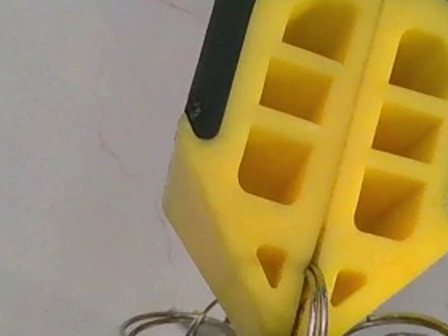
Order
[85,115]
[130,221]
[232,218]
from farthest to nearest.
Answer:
[85,115]
[130,221]
[232,218]

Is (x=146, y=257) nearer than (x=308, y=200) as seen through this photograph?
No

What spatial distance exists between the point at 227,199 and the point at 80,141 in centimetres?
27.7

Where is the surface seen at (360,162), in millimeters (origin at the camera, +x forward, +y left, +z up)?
(98, -21, 1)

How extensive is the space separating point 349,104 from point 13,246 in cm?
27.4

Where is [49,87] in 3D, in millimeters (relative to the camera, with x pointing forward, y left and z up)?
(383, 104, 49)

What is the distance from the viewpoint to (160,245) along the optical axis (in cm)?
32.1

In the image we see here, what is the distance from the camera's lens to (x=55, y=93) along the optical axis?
38.0 cm

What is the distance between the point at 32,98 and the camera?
381 mm

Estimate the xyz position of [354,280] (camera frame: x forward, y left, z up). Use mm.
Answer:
(100, -21, -18)

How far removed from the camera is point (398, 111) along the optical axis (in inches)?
3.90

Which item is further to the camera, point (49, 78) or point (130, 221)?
point (49, 78)

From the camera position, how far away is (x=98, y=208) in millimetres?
337

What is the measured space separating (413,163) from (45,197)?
0.28m

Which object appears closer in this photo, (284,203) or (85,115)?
(284,203)

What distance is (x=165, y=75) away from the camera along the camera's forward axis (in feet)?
1.22

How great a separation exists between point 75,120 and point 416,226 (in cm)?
29.5

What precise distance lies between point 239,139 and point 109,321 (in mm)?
231

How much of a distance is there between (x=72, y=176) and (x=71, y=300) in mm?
69

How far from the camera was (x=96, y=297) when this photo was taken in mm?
313

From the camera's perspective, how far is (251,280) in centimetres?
9.6

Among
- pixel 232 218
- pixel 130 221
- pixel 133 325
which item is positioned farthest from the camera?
pixel 130 221

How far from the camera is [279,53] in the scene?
0.319ft
